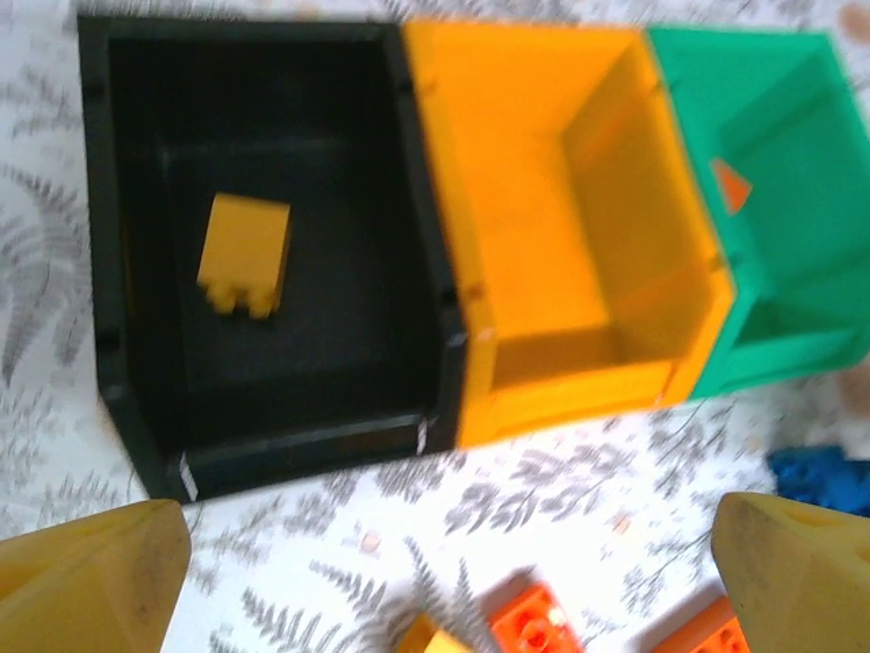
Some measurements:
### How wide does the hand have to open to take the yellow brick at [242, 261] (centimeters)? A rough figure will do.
About 3 centimetres.

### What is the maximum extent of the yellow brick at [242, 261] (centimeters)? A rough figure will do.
My estimate is 5 centimetres.

